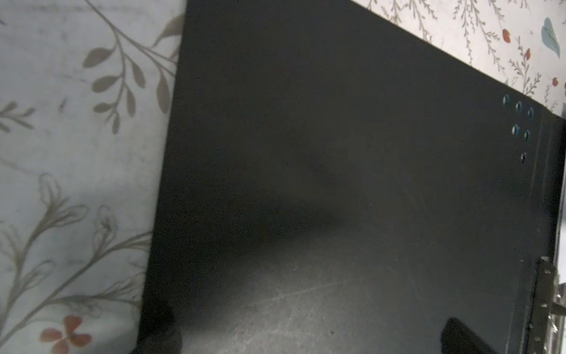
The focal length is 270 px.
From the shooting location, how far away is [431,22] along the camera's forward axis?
5.47 inches

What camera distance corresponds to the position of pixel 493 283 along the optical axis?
0.167m

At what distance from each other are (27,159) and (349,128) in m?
0.113

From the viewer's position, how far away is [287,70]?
112 millimetres

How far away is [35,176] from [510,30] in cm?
25.3

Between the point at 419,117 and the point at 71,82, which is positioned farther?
the point at 419,117

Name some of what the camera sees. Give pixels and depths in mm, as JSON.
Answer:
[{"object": "folder", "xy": [321, 191], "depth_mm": 119}]

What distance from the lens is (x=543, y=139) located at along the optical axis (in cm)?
18.0

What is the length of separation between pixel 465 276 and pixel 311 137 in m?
0.133

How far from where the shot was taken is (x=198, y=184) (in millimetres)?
102

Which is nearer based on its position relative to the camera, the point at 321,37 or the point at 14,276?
the point at 14,276

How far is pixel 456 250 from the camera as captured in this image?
0.152m

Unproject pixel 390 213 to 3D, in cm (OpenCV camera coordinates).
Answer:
(5.7, 1.8, 13.3)

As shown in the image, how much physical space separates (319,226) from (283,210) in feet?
0.063

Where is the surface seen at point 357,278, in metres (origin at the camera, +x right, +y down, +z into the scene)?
(0.037, 0.047, 0.128)

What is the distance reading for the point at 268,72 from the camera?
0.109m

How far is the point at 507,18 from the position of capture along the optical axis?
6.37 inches

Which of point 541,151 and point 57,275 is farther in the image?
point 541,151
